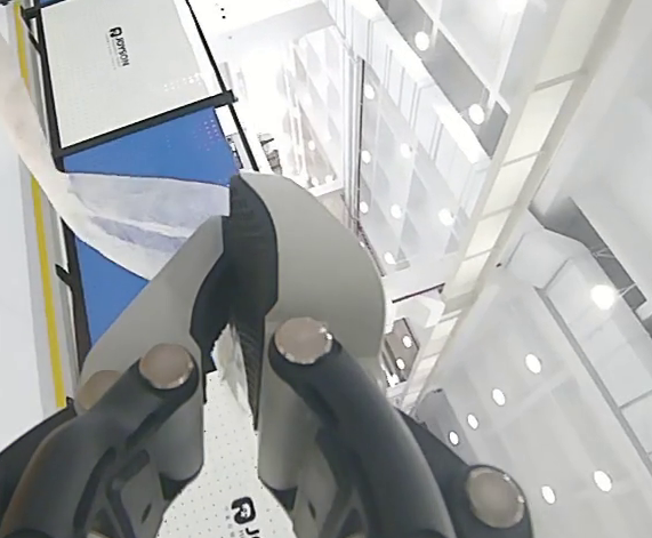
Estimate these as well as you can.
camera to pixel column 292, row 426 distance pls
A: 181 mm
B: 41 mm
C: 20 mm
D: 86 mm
D
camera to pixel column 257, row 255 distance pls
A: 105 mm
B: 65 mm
A
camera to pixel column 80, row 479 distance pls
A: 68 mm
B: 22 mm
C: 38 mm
A
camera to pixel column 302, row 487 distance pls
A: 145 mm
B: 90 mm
B
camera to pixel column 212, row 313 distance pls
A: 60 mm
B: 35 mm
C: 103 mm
C
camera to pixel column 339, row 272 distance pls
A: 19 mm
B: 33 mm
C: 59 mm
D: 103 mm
D
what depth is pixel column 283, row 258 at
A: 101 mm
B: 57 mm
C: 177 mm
A
